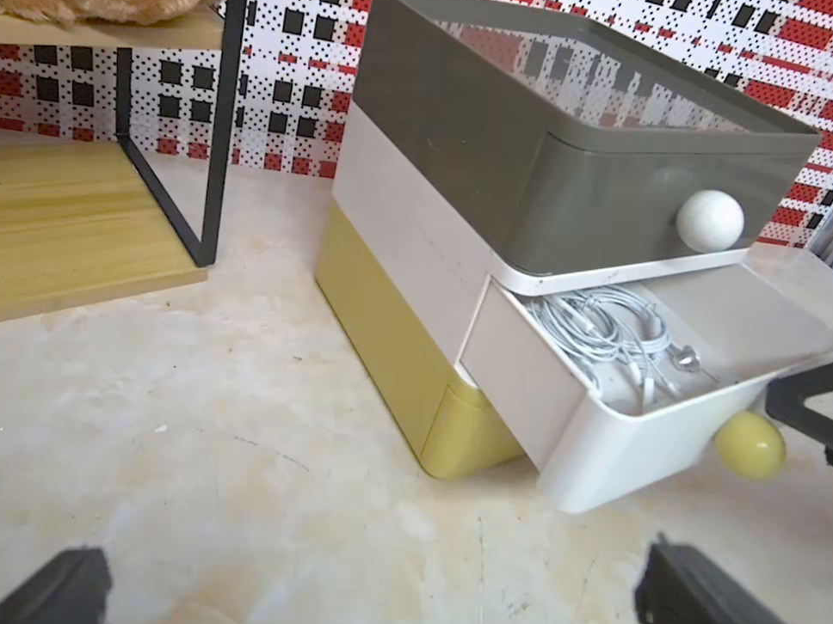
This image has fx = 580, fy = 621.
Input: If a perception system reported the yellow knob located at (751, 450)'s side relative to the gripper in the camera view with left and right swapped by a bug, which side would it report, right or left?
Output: left
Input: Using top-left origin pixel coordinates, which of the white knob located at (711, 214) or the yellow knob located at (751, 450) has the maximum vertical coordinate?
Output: the yellow knob
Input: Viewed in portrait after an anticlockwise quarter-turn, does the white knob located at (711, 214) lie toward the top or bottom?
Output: top
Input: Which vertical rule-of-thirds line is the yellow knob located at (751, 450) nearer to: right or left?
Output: right
